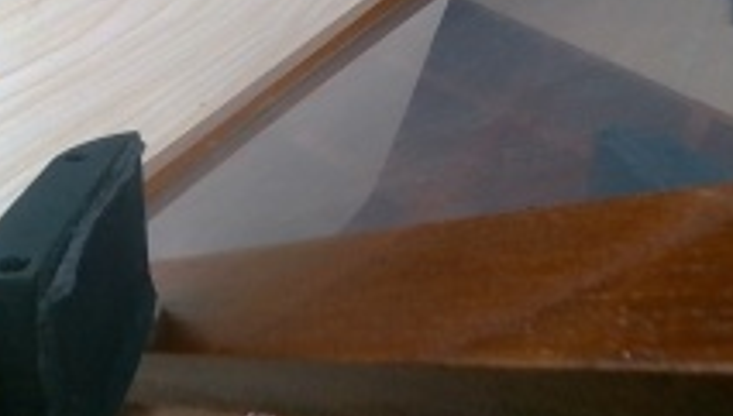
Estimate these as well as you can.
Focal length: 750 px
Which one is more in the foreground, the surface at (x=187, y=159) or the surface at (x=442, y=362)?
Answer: Looks like the surface at (x=442, y=362).
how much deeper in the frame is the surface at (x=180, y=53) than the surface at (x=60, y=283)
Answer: Roughly 0.274 m farther from the camera.
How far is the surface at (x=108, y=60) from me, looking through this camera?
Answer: 0.335 m or so.
